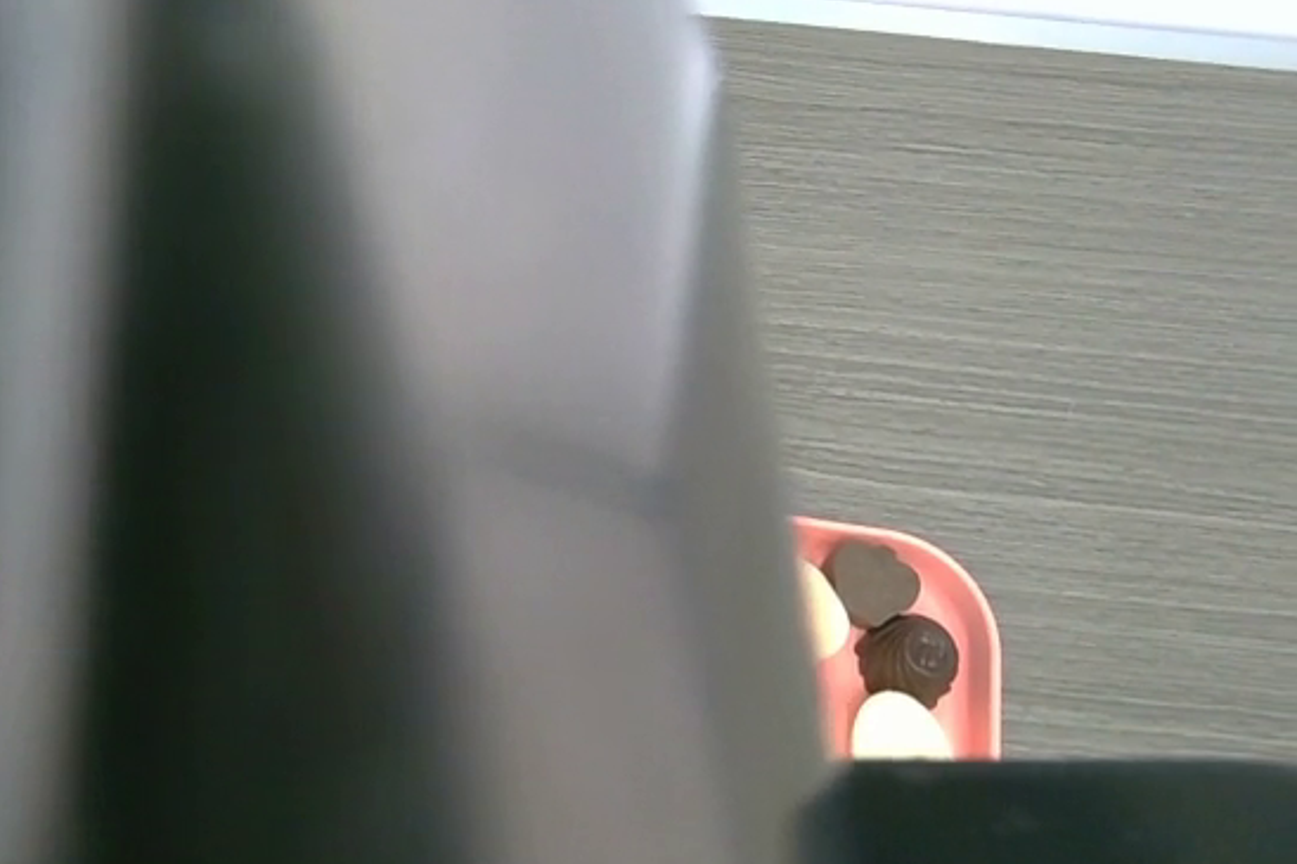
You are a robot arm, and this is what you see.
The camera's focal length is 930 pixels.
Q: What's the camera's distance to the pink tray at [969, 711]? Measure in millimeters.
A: Around 268 mm
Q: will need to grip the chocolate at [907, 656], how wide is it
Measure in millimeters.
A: Around 28 mm
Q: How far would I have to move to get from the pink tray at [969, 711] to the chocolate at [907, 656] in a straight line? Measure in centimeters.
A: Around 2.5 cm
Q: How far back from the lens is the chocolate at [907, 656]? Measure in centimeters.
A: Around 26.5 cm
